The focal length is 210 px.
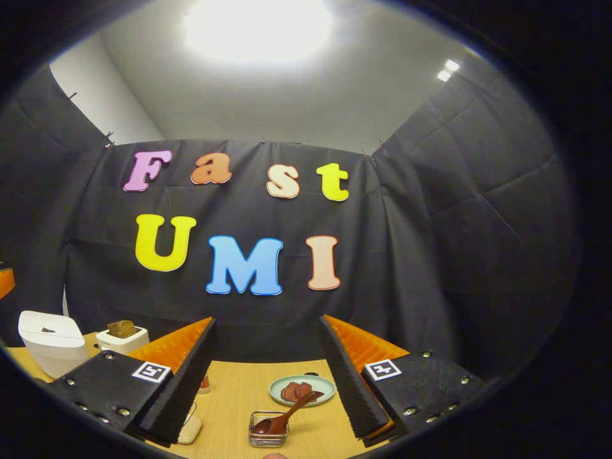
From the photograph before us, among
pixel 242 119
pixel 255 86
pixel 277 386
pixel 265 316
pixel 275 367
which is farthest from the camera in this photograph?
pixel 242 119

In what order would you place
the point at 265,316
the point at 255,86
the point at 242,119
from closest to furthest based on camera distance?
the point at 265,316 → the point at 255,86 → the point at 242,119

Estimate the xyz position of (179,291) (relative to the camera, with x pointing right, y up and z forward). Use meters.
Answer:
(-0.566, -0.328, 0.767)

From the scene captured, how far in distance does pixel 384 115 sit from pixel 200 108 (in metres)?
2.42

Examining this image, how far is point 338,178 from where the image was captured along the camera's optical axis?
1.25 metres

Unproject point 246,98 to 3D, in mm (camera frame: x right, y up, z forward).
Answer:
(-638, 1867, 1983)

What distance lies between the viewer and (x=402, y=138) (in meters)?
1.11

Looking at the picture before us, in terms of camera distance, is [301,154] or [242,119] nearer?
[301,154]

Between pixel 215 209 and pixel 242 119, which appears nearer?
pixel 215 209

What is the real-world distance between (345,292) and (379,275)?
208 mm

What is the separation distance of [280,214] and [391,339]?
35.77 inches

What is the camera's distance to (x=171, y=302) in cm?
73.8

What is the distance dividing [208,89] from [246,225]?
221.8cm

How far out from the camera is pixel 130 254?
2.377ft

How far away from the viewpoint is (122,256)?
0.70m

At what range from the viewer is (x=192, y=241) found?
0.86 m

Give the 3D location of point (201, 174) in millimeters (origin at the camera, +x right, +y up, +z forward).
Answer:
(-552, 345, 964)

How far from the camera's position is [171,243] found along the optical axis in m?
0.82

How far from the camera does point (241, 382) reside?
0.47m

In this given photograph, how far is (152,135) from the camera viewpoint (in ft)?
6.96

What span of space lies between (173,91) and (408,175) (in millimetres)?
2742

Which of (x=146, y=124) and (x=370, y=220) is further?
(x=146, y=124)

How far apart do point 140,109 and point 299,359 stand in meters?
3.54
